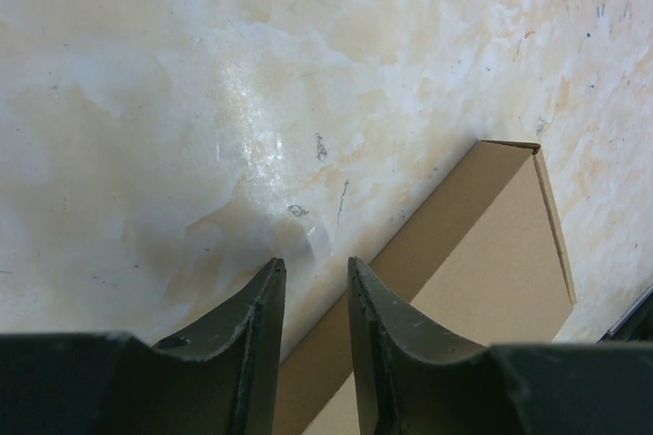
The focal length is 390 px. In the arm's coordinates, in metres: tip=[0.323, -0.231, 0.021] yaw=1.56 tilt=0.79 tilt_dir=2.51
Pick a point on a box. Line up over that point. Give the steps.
Box: pixel (472, 262)
Where the gripper would land: (300, 259)
Error right in the image ≈ 0.071 m
Error up in the image ≈ -0.006 m
Image right, in the arm's axes = (cos(yaw), sin(yaw)) = (cos(1.56), sin(1.56)) = (0.011, 1.000)
Image up, in the arm's axes = (-sin(yaw), cos(yaw)) = (-1.000, 0.011)
Move = error right × image right + error up × image up = 0.071 × (0.011, 1.000) + (-0.006) × (-1.000, 0.011) = (0.007, 0.071) m
New position = tip + move = (0.323, -0.231) + (0.007, 0.071) = (0.330, -0.160) m
Distance to move = √(0.007² + 0.071²) = 0.071 m
Lined up to begin with (within 0.02 m)? 0.071 ≥ 0.02, so no
